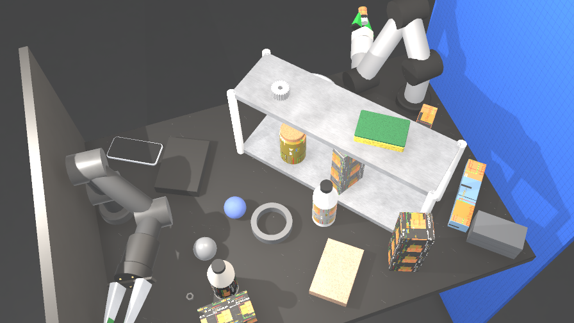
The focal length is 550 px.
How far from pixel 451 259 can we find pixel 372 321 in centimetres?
88.7

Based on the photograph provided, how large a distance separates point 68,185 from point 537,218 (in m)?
1.126

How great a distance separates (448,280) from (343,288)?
0.255m

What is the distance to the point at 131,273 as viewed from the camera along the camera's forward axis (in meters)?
1.123

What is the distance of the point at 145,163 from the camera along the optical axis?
4.883 ft

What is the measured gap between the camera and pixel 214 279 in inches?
47.10

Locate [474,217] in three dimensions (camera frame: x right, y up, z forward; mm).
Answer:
(469, -140, 1365)

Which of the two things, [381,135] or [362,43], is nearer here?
[381,135]

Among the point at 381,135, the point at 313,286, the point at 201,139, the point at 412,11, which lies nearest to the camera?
the point at 381,135

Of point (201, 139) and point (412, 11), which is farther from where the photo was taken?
point (201, 139)

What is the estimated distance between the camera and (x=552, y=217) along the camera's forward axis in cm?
129.9

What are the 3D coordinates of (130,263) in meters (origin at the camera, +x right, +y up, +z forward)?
(-0.327, -0.212, 1.138)

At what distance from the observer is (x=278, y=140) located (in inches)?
59.37

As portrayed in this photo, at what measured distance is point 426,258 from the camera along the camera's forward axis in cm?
133.7

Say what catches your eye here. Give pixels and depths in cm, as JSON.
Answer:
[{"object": "bottle", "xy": [222, 279], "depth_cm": 119.4}, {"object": "ball", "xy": [205, 248], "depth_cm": 130.3}, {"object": "sponge", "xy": [382, 131], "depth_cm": 119.5}]

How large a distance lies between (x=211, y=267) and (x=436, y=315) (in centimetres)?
125.3

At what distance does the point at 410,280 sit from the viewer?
1.309 meters

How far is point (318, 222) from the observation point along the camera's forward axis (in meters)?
1.370
